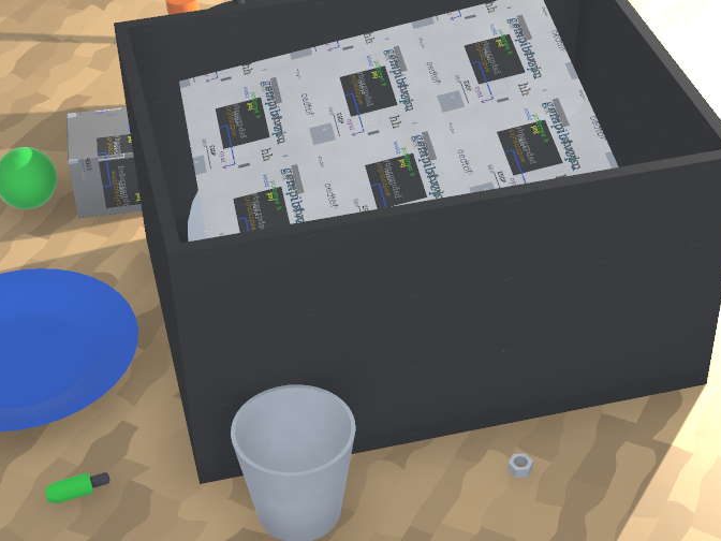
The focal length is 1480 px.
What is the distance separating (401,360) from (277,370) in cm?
9.1

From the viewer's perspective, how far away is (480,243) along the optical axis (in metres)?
1.006

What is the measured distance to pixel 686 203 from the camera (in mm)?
1029

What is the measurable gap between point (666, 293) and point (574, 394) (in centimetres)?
10.8

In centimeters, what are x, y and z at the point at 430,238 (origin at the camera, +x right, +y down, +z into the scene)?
(4.7, -2.1, 99.2)

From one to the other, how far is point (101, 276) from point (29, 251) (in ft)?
0.255

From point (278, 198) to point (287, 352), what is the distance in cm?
12.4

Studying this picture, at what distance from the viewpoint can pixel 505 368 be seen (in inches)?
42.91

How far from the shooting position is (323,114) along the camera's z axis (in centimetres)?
113.1

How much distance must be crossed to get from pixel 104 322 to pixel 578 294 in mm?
397

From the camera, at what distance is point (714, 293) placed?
3.587ft

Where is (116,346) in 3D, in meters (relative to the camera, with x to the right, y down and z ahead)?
(-0.197, 0.061, 1.184)

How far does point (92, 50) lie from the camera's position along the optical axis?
1555mm

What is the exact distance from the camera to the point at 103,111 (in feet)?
4.432

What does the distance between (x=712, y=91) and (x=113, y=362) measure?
66.8 cm

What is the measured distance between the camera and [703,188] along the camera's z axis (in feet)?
3.360

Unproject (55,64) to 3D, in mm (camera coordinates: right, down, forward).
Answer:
(-319, -215, 1536)

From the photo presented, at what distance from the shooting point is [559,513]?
3.478 ft
